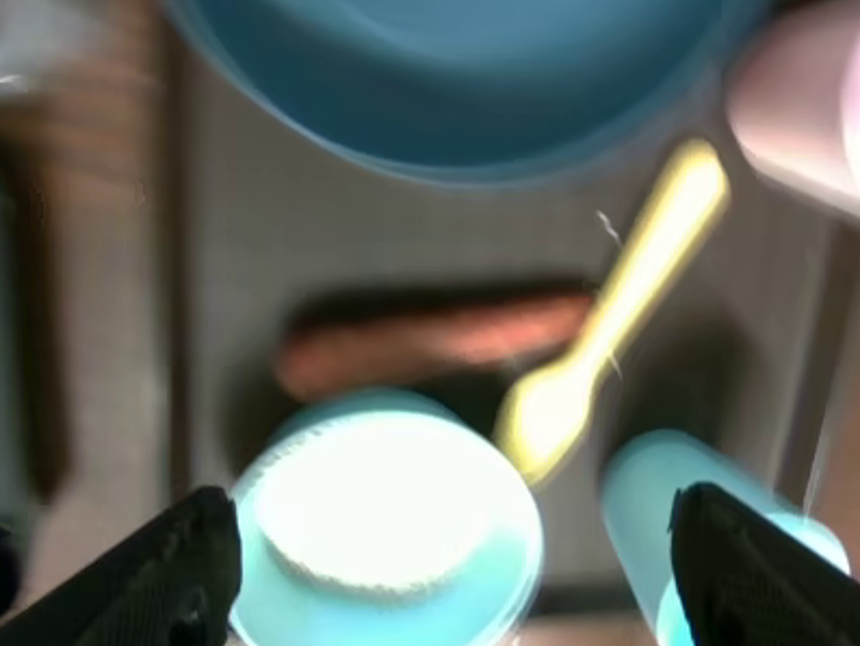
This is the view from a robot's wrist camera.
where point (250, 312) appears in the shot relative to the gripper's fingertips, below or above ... above
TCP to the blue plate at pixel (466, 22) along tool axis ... 20.6 cm
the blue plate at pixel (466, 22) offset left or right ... 0.7 cm right
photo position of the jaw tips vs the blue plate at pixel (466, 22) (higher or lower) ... lower
